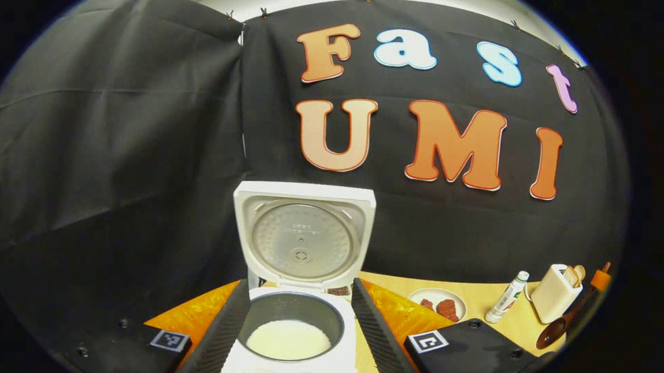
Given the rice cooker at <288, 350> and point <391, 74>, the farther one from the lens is point <391, 74>.
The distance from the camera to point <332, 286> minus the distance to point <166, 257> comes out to -0.176 m.
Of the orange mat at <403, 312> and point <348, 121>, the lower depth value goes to the orange mat at <403, 312>.
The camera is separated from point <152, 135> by 0.510 m.
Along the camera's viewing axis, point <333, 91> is 0.801 m out.
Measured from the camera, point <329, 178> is 0.891 m away.
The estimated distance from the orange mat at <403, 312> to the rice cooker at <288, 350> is 0.403 m.
